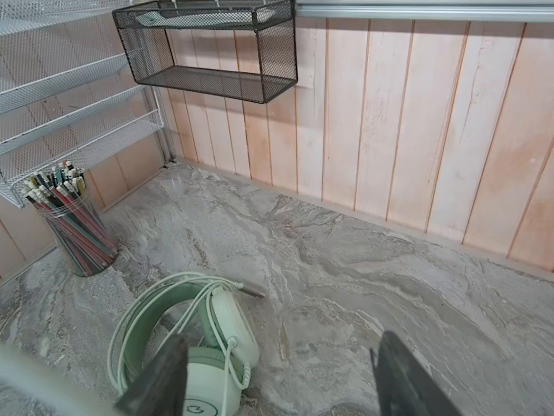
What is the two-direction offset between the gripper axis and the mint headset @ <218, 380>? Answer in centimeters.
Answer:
Left 6.4 cm / down 26.2 cm
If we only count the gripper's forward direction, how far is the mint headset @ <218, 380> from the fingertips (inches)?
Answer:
5.9 in
